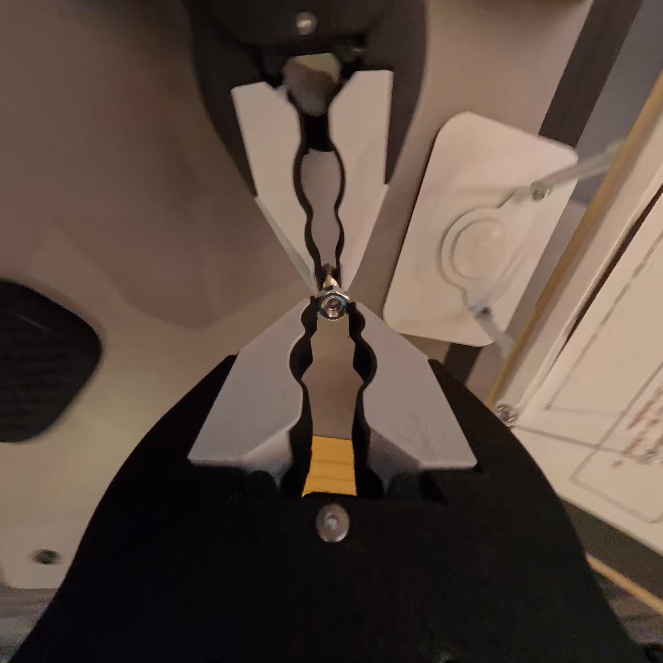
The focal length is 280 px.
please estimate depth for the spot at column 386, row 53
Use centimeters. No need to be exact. 11 centimeters
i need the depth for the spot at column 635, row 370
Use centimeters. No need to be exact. 15 centimeters
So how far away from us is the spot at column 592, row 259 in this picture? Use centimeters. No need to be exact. 14 centimeters
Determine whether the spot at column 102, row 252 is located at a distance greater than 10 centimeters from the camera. Yep
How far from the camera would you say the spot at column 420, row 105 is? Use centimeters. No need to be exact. 26 centimeters
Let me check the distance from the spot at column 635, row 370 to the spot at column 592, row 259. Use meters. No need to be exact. 0.07 meters
